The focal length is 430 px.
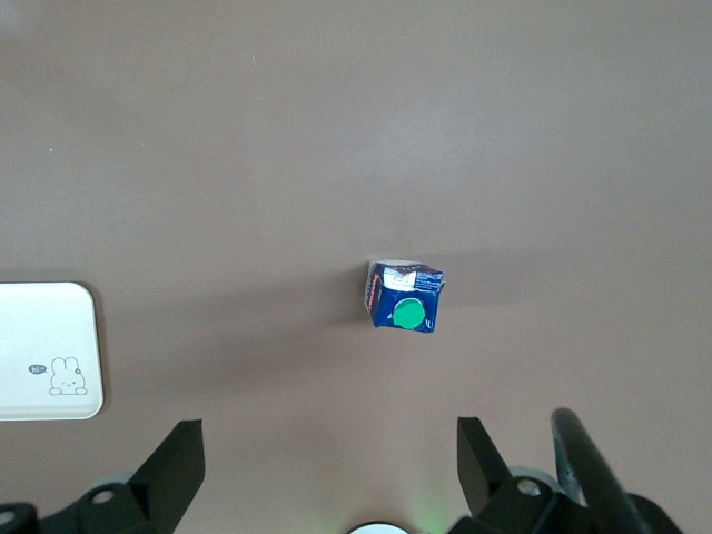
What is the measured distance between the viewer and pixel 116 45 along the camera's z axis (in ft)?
1.97

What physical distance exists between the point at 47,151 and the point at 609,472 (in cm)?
76.2

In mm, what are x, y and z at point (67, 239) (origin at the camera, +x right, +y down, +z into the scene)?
(-439, -44, 642)

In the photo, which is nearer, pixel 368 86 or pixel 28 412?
pixel 368 86

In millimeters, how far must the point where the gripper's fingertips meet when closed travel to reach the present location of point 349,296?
491

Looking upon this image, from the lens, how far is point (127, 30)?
0.60m

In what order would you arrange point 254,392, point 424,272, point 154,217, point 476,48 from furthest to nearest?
point 254,392 → point 154,217 → point 476,48 → point 424,272

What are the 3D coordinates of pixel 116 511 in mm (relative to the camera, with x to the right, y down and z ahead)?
(-56, 56, 98)

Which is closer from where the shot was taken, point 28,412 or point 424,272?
point 424,272

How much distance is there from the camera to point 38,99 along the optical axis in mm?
612

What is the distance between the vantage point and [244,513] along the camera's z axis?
2.338 ft

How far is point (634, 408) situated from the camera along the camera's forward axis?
681mm

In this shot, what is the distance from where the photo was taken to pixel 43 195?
0.63 meters

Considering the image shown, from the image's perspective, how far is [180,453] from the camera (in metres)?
0.13

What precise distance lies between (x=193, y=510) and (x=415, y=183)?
0.64 m

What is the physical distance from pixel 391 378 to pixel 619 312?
0.37 m

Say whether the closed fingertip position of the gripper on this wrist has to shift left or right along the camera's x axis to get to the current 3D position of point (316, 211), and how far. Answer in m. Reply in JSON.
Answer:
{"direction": "left", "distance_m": 0.051}

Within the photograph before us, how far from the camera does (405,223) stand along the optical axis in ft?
2.09

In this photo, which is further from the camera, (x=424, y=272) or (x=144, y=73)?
(x=144, y=73)

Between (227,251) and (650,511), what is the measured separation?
0.61m

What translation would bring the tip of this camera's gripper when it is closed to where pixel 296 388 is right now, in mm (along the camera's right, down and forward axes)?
(-87, 129, 514)

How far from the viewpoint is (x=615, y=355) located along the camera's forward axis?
2.189ft

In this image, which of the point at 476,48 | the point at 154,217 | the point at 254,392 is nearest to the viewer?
the point at 476,48

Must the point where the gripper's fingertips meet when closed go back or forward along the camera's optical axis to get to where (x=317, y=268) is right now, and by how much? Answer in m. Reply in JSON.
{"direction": "forward", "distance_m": 0.484}

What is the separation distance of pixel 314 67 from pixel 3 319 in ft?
1.99

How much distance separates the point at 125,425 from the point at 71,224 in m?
0.33

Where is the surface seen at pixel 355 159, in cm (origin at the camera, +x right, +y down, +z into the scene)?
(-0.5, -15.8, 62.3)
